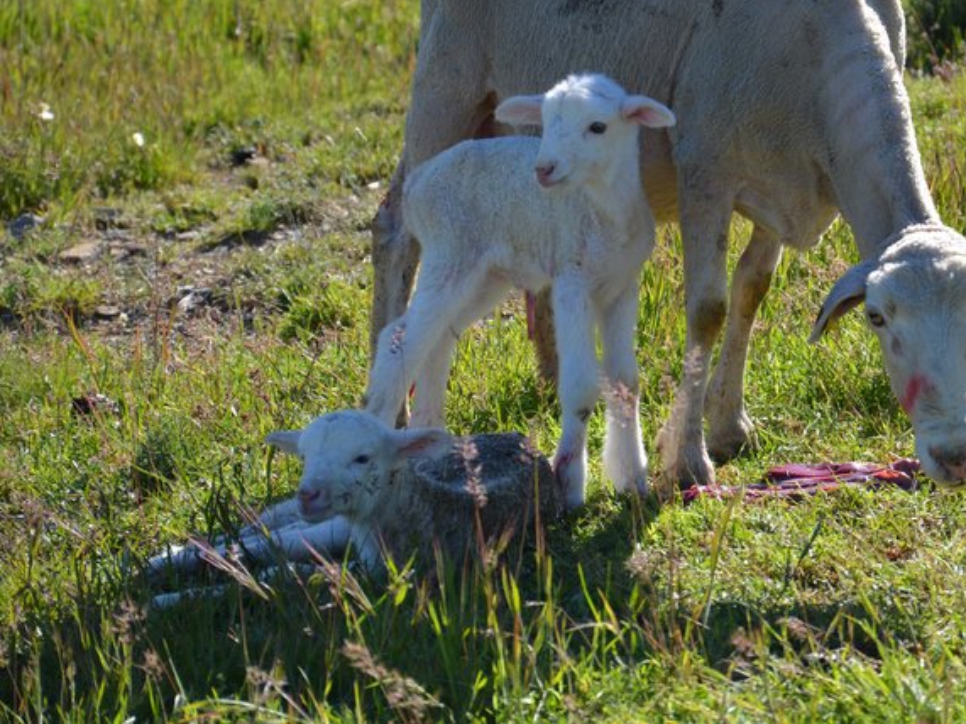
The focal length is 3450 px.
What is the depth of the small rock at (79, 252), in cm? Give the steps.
Opposite edges: (59, 260), (100, 247)
True size ≈ 21.0 cm
Apparent size = √((100 − 59)² + (260 − 247)²) = 43 px
Depth = focal length × true size ÷ apparent size = 3450 × 21.0 ÷ 43 = 1684.9 cm
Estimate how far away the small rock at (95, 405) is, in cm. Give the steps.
Opposite edges: (70, 408), (119, 403)
True size ≈ 18.5 cm
Apparent size = √((119 − 70)² + (408 − 403)²) = 49 px
Depth = focal length × true size ÷ apparent size = 3450 × 18.5 ÷ 49 = 1302.6 cm
